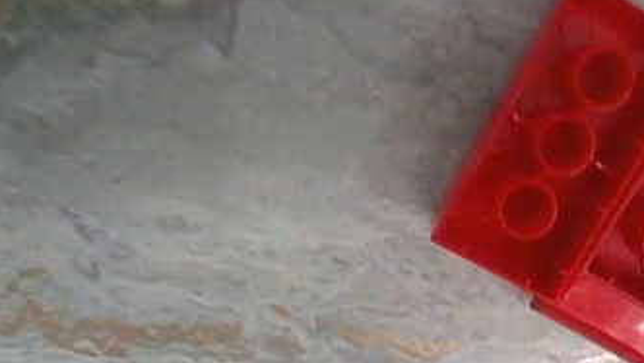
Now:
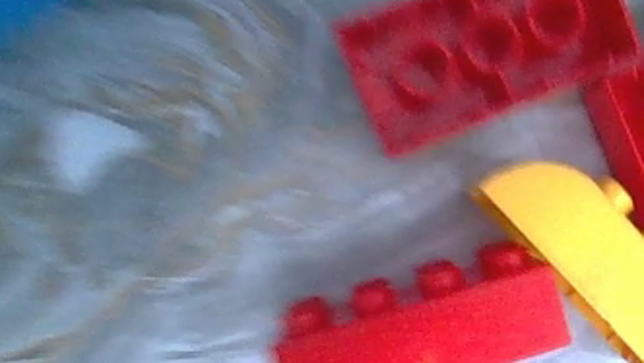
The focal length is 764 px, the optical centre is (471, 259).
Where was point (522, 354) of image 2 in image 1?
out of view
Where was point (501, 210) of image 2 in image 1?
out of view
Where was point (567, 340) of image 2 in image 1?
out of view
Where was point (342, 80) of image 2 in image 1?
out of view
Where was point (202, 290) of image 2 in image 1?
out of view
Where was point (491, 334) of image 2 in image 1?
out of view
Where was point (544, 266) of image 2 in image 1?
out of view
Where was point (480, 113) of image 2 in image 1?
out of view
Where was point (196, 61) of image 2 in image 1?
out of view
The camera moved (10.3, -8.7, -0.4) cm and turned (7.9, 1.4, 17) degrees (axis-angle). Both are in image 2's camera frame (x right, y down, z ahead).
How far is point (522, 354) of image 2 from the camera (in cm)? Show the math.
In image 1: out of view, so can't triangulate
Depth by eye ~ 16.8 cm
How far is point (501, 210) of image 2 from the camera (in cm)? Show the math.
In image 1: out of view, so can't triangulate
Depth by eye ~ 16.5 cm
